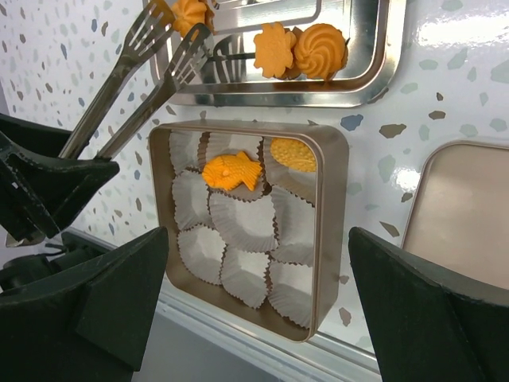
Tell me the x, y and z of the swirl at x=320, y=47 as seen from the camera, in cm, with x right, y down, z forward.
(4.5, -11.2, 23.5)
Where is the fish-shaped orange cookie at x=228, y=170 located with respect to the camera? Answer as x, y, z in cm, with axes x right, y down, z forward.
(-3.1, -2.4, 30.4)
